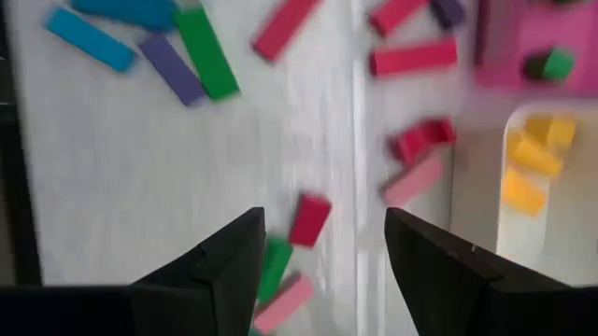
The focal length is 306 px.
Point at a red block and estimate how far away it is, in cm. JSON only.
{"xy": [310, 219], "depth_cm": 33.0}
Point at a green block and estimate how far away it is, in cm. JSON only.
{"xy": [272, 266], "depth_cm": 32.6}
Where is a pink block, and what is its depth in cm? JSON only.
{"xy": [284, 303], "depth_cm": 33.4}
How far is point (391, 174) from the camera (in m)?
0.344
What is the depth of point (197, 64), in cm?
29.4
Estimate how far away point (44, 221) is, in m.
0.313
